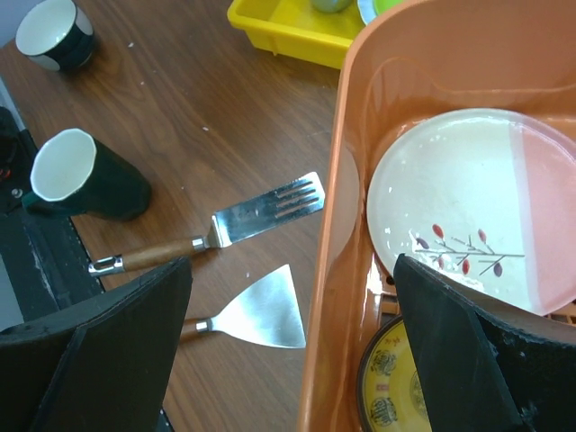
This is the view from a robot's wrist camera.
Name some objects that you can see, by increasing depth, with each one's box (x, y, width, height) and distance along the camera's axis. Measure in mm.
1. yellow patterned plate: [358, 317, 73, 115], 303 mm
2. orange plastic bin: [298, 0, 278, 432], 304 mm
3. white and pink plate: [367, 109, 209, 206], 336 mm
4. metal scraper spatula: [180, 265, 126, 83], 385 mm
5. dark green mug: [22, 129, 129, 91], 386 mm
6. yellow plastic tray: [228, 0, 136, 69], 417 mm
7. metal slotted spatula: [88, 172, 237, 104], 418 mm

